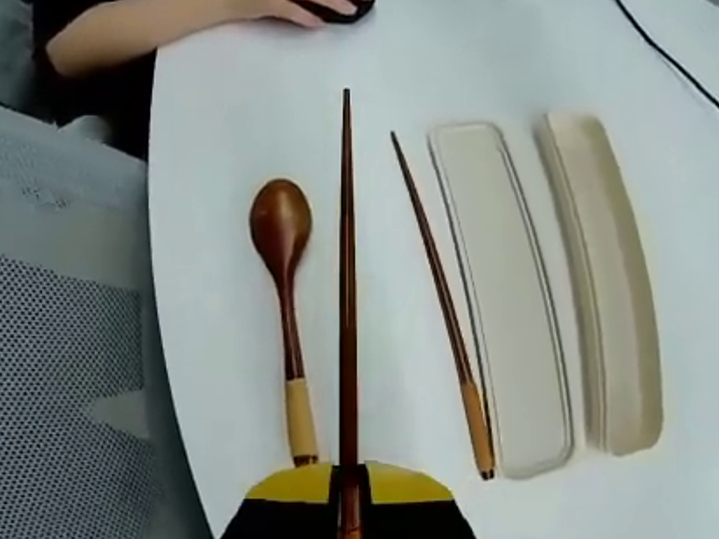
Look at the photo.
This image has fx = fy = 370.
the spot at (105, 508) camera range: 16.5 centimetres
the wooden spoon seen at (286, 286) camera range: 21.9 centimetres
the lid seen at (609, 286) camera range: 20.0 centimetres
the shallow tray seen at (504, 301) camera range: 21.4 centimetres
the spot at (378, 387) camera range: 20.5 centimetres
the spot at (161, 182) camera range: 25.6 centimetres
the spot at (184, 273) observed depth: 23.3 centimetres
